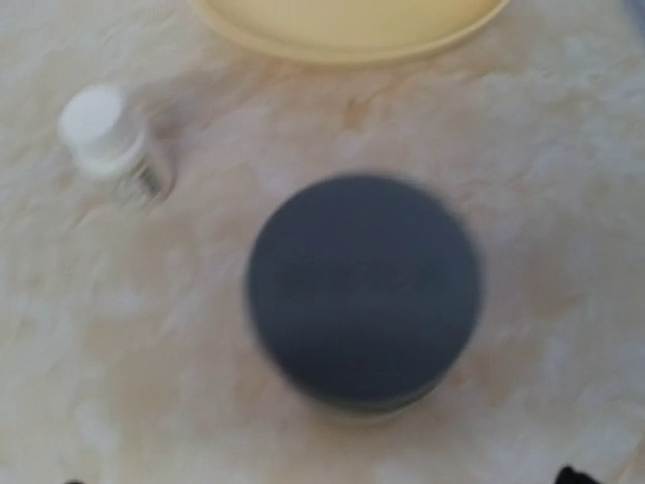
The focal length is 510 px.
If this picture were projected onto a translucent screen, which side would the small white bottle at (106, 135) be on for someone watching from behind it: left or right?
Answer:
right
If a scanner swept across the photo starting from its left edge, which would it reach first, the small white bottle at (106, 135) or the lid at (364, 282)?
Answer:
the small white bottle
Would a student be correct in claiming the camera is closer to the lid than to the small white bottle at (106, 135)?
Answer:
yes
